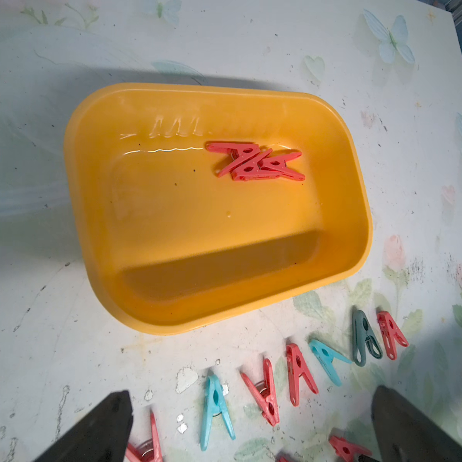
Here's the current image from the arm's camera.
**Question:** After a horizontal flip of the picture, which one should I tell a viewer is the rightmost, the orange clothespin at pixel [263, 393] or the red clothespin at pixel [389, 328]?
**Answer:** the orange clothespin

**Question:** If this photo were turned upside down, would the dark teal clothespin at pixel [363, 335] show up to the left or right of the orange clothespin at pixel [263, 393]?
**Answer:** left

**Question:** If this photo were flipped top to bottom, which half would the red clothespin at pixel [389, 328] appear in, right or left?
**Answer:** right

